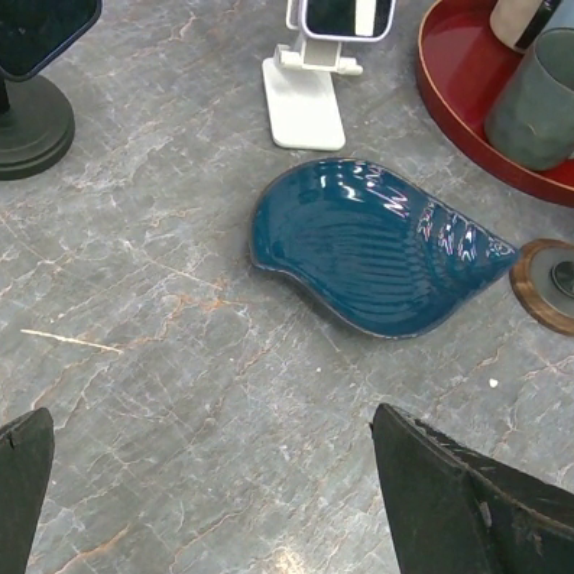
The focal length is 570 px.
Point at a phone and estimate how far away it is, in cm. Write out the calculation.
Pixel: (337, 20)
Edge pixels: (301, 20), (391, 20)
Size in pixels = 391 - 301 = 90 px
Physical size: about 7.2 cm
Distance = focal length * physical size / size in pixels = 570 * 7.2 / 90 = 45.6 cm
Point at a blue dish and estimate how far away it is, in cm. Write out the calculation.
Pixel: (382, 252)
Edge pixels: (269, 185), (461, 304)
Size in pixels = sqrt((461 - 269)^2 + (304 - 185)^2) = 226 px
Physical size: about 16.7 cm
Distance = focal length * physical size / size in pixels = 570 * 16.7 / 226 = 42.1 cm
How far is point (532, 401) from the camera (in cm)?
42.1
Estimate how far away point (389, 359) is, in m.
0.42
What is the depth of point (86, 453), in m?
0.35
